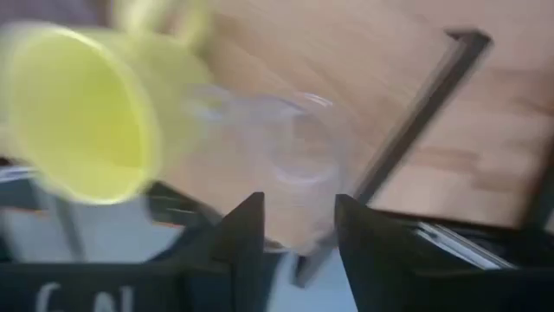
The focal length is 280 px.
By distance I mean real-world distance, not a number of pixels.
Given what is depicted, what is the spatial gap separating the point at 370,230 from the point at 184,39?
0.187 metres

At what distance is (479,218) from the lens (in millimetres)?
362

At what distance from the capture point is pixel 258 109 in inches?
8.29

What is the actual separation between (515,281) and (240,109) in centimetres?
19.3

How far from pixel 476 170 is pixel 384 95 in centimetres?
23.4

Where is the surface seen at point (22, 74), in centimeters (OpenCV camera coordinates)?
(-12.1, -3.9, 13.5)

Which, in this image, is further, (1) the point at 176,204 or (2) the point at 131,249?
(2) the point at 131,249

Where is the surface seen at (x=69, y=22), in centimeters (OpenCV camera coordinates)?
(-12.5, -8.1, 17.0)

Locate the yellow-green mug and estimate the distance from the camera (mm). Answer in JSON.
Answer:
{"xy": [82, 113], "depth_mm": 168}

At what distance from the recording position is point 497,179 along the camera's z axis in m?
0.339

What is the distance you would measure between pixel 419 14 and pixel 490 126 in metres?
0.150

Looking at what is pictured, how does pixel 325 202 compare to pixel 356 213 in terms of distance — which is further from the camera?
pixel 325 202

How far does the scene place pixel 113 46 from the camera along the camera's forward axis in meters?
0.124

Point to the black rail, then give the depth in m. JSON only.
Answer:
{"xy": [415, 121], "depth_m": 0.161}

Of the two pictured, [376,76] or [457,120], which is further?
[457,120]

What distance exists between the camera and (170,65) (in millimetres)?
151

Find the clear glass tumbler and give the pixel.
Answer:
[298,160]

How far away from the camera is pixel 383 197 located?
14.84 inches

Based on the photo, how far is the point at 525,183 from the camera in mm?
333

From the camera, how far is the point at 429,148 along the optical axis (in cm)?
34.1
